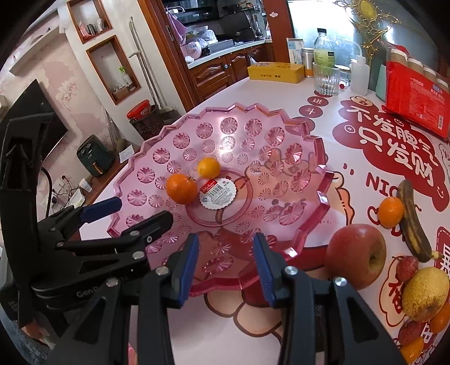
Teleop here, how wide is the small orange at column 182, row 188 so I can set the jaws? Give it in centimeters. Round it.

Approximately 4 centimeters

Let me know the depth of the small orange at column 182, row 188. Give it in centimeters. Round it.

Approximately 21 centimeters

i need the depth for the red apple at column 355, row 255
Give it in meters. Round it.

Approximately 0.11 meters

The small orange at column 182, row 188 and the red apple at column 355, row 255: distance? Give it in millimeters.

Approximately 205 millimeters

